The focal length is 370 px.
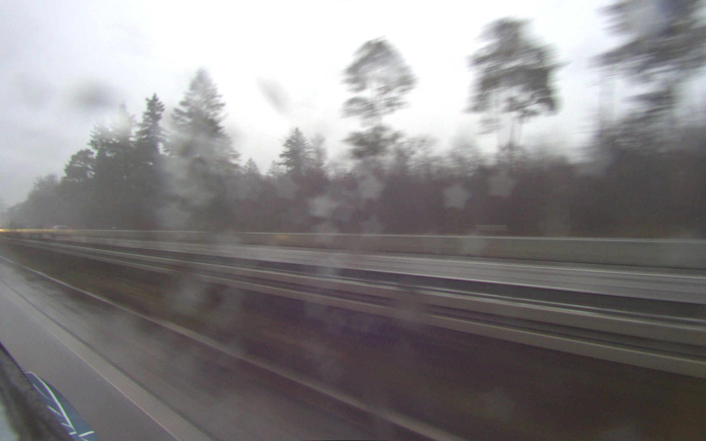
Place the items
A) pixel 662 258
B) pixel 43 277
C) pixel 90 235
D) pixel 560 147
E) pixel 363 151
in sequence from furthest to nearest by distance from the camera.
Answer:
pixel 363 151 > pixel 560 147 > pixel 90 235 > pixel 43 277 > pixel 662 258

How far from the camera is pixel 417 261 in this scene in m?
3.67

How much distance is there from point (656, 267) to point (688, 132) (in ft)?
99.7

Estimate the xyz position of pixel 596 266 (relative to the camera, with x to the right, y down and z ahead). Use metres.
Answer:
(1.96, 0.36, 2.88)

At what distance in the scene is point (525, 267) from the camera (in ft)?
9.96

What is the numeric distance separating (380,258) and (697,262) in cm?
250

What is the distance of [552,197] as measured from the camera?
25130mm

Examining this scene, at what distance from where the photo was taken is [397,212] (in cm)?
385

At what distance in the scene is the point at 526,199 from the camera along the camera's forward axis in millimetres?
28986

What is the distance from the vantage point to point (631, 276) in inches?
105

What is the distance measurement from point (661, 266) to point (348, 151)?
3660 cm

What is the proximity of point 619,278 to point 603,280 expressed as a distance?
0.10 m

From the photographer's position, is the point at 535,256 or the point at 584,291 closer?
the point at 535,256

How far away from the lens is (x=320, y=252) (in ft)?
15.2

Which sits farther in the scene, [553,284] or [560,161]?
[560,161]

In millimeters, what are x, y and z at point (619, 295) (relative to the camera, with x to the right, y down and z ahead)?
(2217, 606, 2994)

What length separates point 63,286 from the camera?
8.77 m

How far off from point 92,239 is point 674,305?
13926 millimetres

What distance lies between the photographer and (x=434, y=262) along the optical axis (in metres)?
3.69

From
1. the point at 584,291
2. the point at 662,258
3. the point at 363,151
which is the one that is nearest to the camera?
the point at 662,258

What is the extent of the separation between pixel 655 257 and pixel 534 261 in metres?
0.76

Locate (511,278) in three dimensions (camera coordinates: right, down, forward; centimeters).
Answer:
(155, 54, 345)
